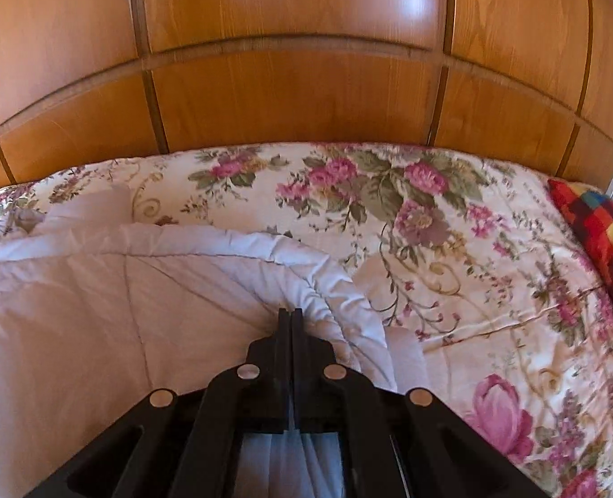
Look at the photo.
Can you tell me whether the surface at x=84, y=156 or the surface at x=102, y=306 is closer to the camera? surface at x=102, y=306
I want to know how far the surface at x=325, y=28 is from the camera. Give it in centimeters. Number only. 25.1
Now determine: the surface at x=291, y=81 or the surface at x=221, y=320, which is farther from the camera? surface at x=291, y=81
What is the true 3D distance from the surface at x=291, y=81 to the surface at x=492, y=105? Give it in centimeters. Number only. 31.2
